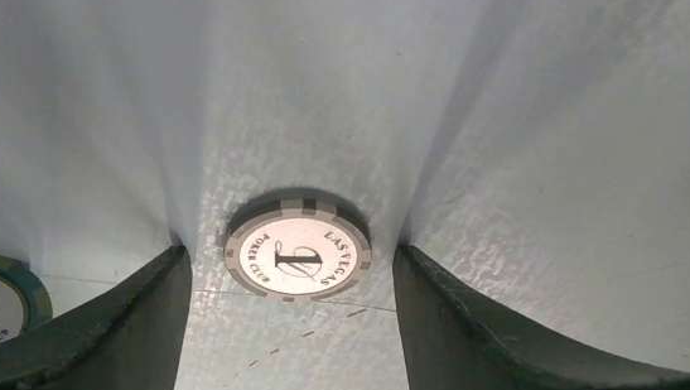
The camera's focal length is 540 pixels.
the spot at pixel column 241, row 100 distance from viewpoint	4.5 inches.
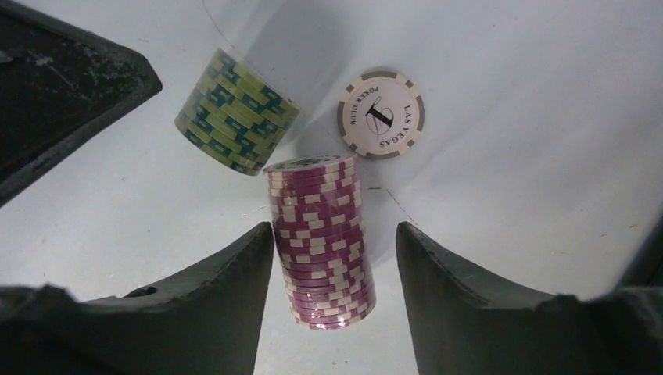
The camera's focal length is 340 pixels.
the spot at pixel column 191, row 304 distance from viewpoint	2.6 inches.
